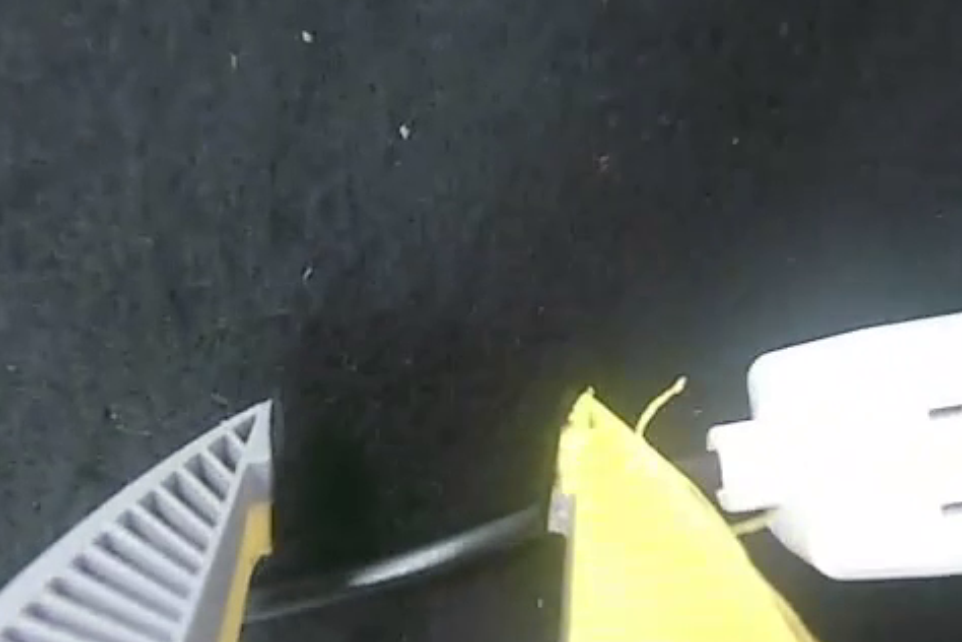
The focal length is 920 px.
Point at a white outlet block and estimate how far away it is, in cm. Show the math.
Position in the image: (906, 439)
Endpoints: (870, 327), (904, 577)
Apparent size = √((904 - 870)² + (577 - 327)²) = 252 px
True size ≈ 3.1 cm
Distance = focal length · true size / apparent size = 920 · 3.1 / 252 = 11.3 cm
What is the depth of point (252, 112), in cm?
13.1
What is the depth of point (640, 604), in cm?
8.6
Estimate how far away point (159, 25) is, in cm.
13.1
